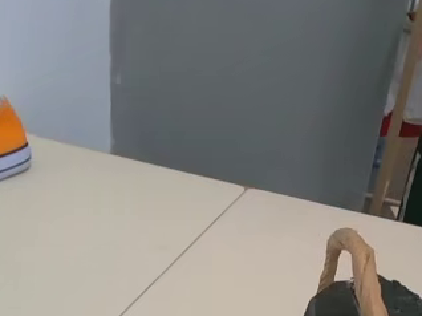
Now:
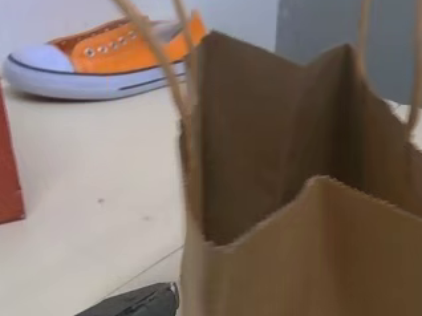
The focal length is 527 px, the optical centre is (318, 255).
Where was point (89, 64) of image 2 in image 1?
out of view
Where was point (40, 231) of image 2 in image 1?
out of view
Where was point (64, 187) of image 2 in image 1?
out of view
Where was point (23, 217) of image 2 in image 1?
out of view
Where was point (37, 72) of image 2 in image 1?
out of view
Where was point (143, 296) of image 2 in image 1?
on the gripper
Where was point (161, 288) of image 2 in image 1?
on the gripper
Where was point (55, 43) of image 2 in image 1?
out of view
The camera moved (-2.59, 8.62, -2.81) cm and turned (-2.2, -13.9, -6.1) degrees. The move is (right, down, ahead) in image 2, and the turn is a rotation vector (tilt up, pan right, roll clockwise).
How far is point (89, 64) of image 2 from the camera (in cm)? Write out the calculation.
In image 1: out of view, so can't triangulate
Depth ~ 56.3 cm
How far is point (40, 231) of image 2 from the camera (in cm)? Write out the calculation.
In image 1: out of view, so can't triangulate
Depth ~ 36.7 cm
